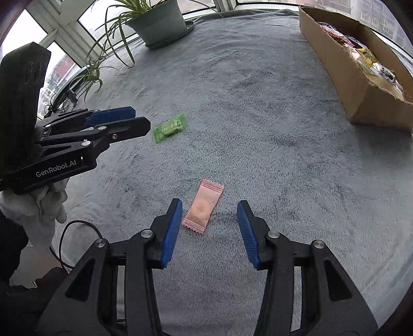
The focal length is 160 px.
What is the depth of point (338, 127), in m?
0.127
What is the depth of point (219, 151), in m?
0.163
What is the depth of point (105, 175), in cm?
20.9
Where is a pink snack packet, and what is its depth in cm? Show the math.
Pixel: (203, 206)
Endpoints: (192, 229), (214, 182)
Size in pixels = sqrt((214 - 192)**2 + (229 - 182)**2) = 52 px
Actual size ~ 5.0 cm
Depth = focal length * actual size / size in pixels = 160 * 5.0 / 52 = 15.4 cm
